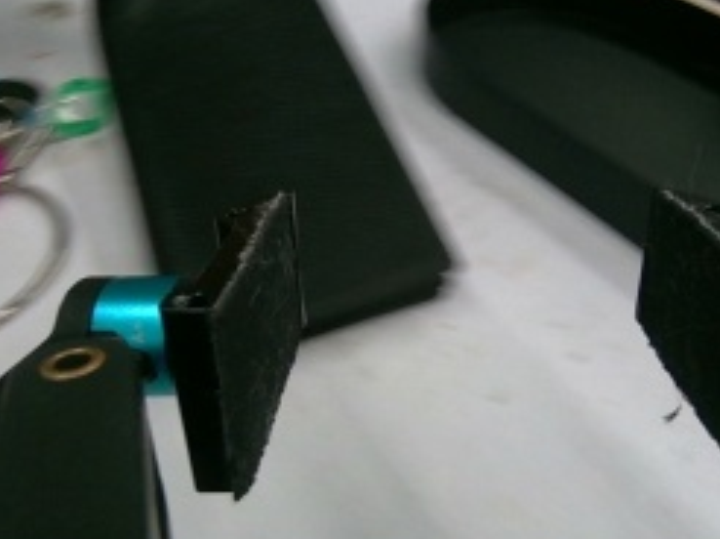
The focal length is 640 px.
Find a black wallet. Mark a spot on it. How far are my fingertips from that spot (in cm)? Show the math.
Where the fingertips would meet: at (471, 308), depth ~ 11.2 cm
Black wallet: at (250, 124), depth ~ 25.4 cm
Forward = object depth - fingertip depth = 25.4 - 11.2 = 14.2 cm
Right of the fingertips ~ -7.7 cm
Down from the fingertips ~ -6.5 cm
Distance = sqrt(forward**2 + right**2 + down**2) = sqrt(14.2**2 + (-7.7)**2 + (-6.5)**2) = 17.4 cm
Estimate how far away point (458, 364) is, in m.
0.21
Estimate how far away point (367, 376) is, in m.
0.20
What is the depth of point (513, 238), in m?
0.25
